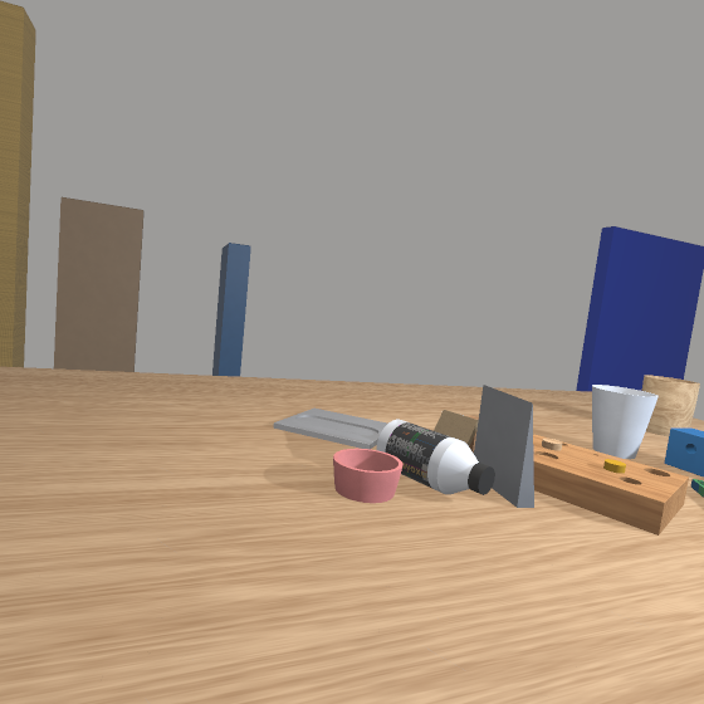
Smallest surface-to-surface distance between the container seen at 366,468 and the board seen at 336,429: 0.106 m
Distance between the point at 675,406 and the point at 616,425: 0.301 m
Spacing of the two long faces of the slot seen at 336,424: 0.054 m
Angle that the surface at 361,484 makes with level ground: 81°
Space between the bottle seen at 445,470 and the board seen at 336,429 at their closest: 0.060 m
